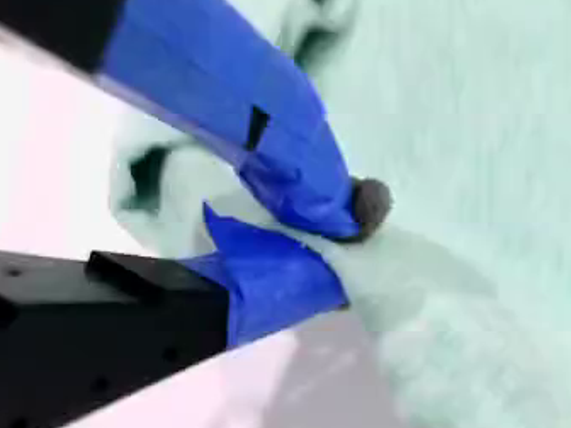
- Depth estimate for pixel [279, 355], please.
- ~18.9 cm.
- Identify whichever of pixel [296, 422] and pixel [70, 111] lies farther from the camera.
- Pixel [70, 111].
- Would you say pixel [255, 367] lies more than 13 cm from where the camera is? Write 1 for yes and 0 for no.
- 1
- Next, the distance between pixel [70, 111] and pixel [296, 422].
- ~14.4 cm.
